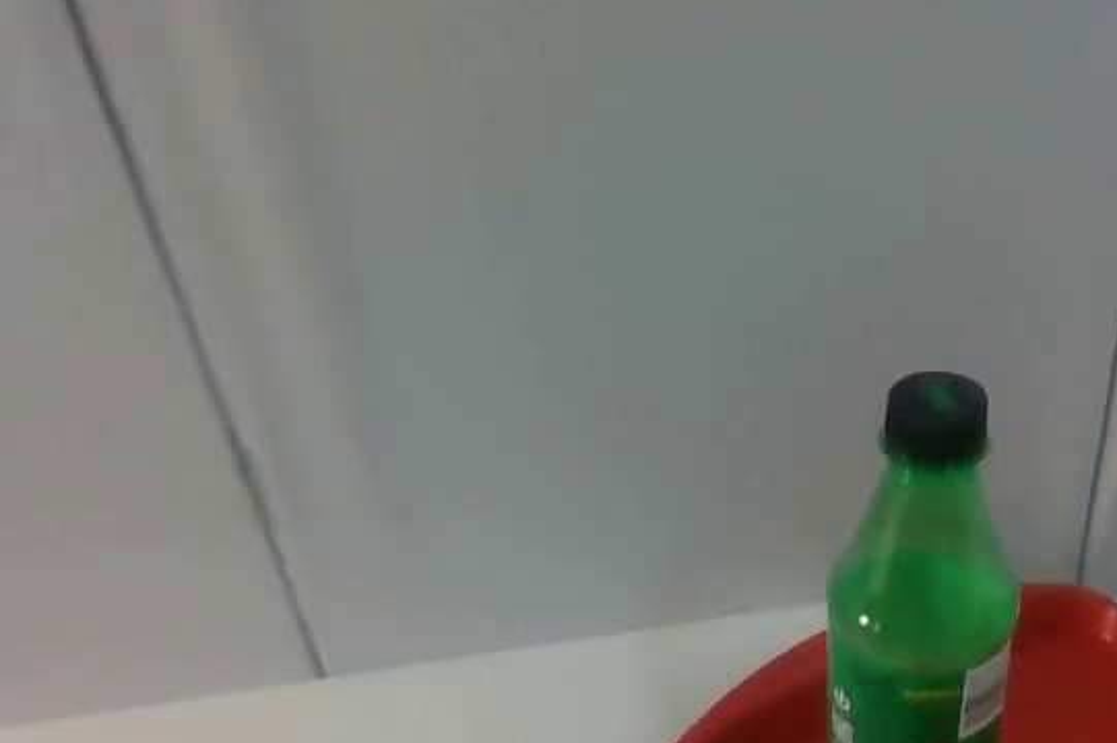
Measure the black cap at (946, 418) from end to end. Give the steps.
True size ≈ 2.8 cm
Endpoints: (886, 418), (985, 418)
Apparent size = 985 − 886 = 99 px
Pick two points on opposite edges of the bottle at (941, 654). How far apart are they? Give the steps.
True size ≈ 5.6 cm
Endpoints: (831, 654), (1008, 654)
Apparent size = 1008 − 831 = 177 px
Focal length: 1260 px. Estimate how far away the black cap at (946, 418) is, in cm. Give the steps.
Distance = focal length × true size ÷ apparent size = 1260 × 2.8 ÷ 99 = 35.6 cm
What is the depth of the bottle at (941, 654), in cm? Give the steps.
Distance = focal length × true size ÷ apparent size = 1260 × 5.6 ÷ 177 = 39.9 cm
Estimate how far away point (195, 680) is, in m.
0.607
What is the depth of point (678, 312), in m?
0.514
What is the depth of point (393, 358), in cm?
50.7
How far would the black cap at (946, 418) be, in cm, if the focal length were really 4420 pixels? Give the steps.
Distance = focal length × true size ÷ apparent size = 4420 × 2.8 ÷ 99 = 125.0 cm
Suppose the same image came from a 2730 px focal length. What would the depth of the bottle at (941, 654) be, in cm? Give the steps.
Distance = focal length × true size ÷ apparent size = 2730 × 5.6 ÷ 177 = 86.4 cm
